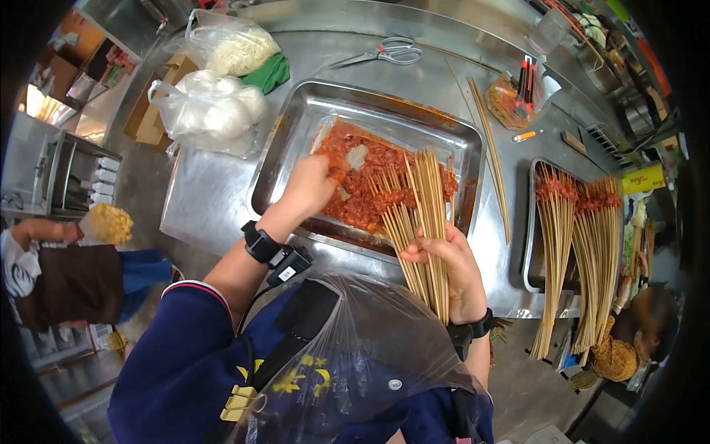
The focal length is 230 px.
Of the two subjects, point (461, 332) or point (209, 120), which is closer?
point (461, 332)

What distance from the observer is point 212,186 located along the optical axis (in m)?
0.419

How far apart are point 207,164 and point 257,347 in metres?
0.416

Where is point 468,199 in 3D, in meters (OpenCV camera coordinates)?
(0.218, -0.037, 0.369)

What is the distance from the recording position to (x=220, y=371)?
5.02 inches

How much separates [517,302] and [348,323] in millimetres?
417

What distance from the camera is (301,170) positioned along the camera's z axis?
302 millimetres

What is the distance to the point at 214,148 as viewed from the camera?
0.363 m

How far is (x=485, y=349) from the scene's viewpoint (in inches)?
10.27

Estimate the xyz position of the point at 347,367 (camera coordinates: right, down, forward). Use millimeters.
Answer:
(0, 117, 154)

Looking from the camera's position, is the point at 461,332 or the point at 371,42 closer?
the point at 461,332

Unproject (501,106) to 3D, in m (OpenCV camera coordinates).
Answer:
(0.338, -0.248, 0.369)

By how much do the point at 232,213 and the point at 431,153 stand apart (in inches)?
14.72

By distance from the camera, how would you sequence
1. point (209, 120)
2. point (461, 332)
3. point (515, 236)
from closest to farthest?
point (461, 332) < point (209, 120) < point (515, 236)

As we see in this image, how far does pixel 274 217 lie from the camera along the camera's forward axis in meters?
0.283

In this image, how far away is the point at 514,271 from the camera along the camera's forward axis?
1.239 ft

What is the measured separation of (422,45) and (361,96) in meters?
0.249

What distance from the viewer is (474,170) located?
0.369 m

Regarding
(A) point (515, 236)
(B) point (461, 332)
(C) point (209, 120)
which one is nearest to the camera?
(B) point (461, 332)

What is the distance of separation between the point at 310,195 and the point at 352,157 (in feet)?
0.539

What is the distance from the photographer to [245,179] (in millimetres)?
425

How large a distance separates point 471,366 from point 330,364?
250 mm
